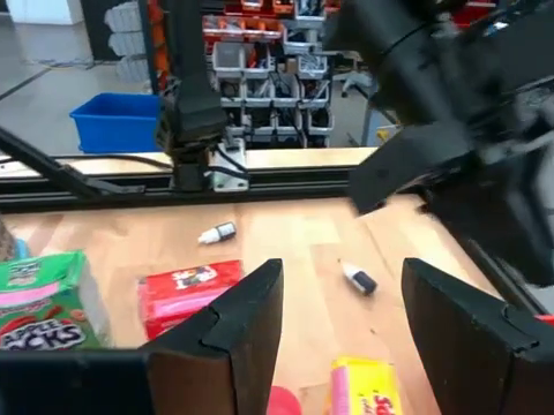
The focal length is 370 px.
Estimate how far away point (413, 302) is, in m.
0.096
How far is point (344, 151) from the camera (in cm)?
72.4
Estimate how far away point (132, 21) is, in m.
2.163
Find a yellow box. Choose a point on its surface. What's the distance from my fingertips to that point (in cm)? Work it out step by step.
Where the fingertips would meet: pixel (341, 273), depth ≈ 10.9 cm
Yellow box: pixel (356, 386), depth ≈ 19.4 cm
Forward = object depth - fingertip depth = 19.4 - 10.9 = 8.5 cm
Right of the fingertips ≈ 1.6 cm
Down from the fingertips ≈ 7.4 cm
Total distance = √(forward² + right² + down²) = √(8.5² + 1.6² + 7.4²) = 11.4 cm
